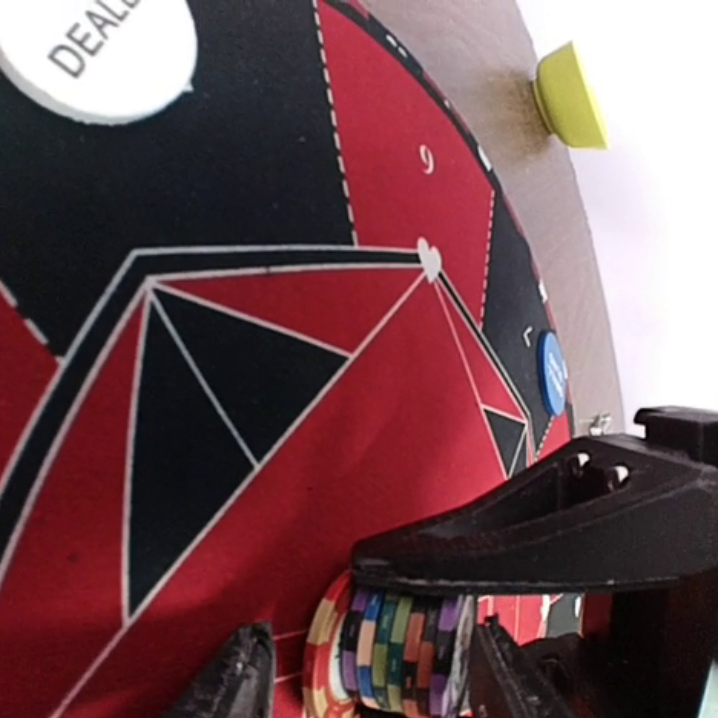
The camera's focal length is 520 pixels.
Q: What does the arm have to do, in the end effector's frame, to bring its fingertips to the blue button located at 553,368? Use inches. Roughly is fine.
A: Measured from the fingertips in the end effector's frame, the blue button located at 553,368 lies 4 inches to the right, 1 inch down and 8 inches forward.
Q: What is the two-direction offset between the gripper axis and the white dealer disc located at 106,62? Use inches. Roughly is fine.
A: Move the gripper 2 inches to the left and 4 inches up.
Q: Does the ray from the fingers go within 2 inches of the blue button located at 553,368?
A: No.
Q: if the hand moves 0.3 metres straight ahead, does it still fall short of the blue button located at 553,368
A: No.
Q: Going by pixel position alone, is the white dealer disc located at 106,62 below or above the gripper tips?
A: The white dealer disc located at 106,62 appears above the gripper tips in the picture.
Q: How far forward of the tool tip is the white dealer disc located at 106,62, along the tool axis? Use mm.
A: Close to 29 millimetres.
